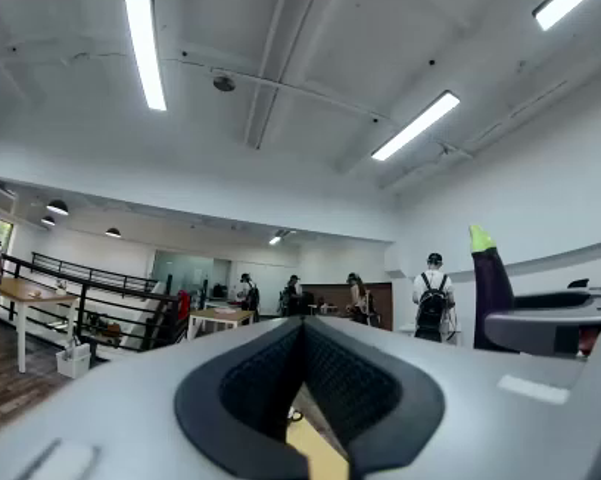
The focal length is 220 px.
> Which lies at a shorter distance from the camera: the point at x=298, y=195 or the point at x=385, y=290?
I'd say the point at x=298, y=195.
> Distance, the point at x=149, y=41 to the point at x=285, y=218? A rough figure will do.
Looks like 2.8m.
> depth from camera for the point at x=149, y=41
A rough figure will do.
It's 1.1m away.
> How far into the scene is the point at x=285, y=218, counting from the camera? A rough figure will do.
Maybe 3.5m.
